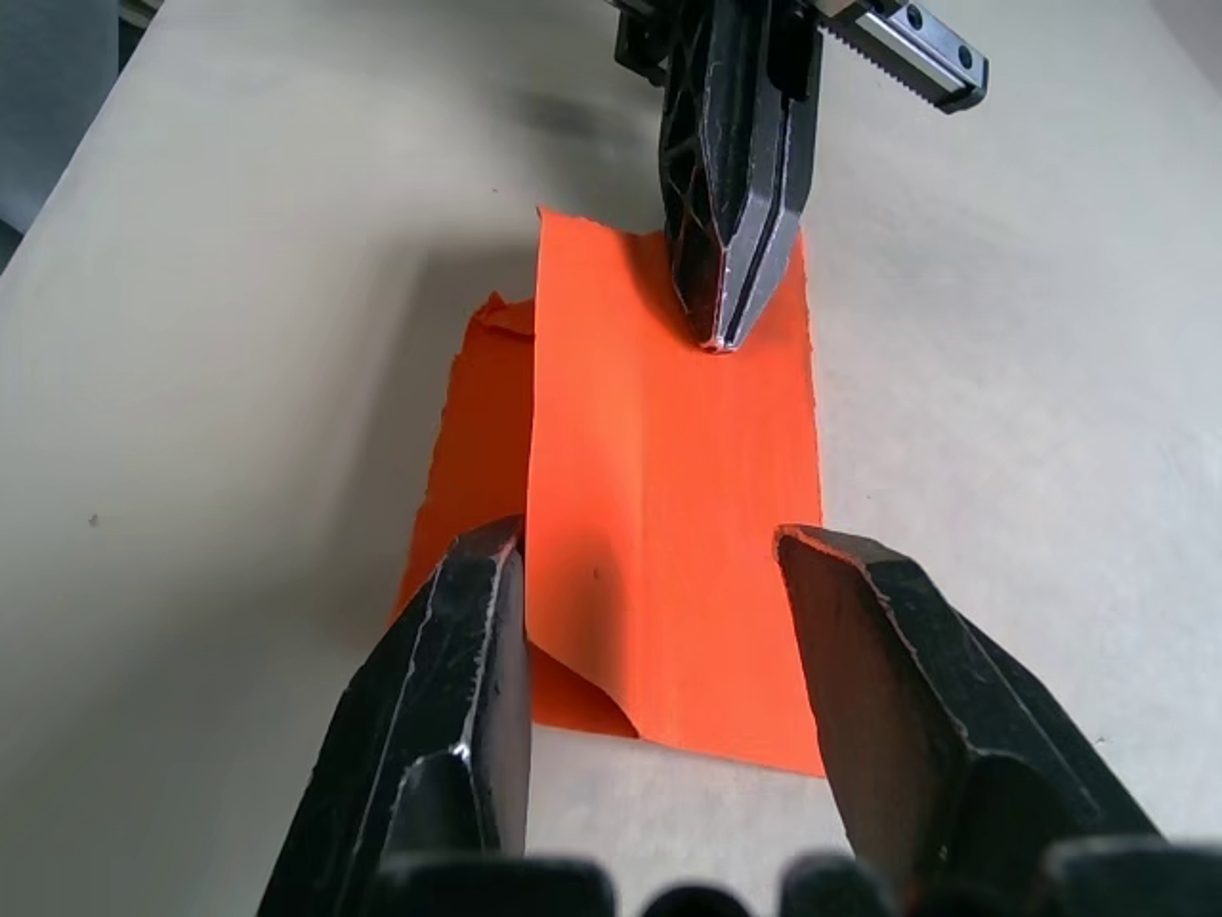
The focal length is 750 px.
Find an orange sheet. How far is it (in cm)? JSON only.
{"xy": [673, 453], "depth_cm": 13.7}
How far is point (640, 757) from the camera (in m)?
0.107
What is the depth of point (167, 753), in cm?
9.0
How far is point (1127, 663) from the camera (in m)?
0.150
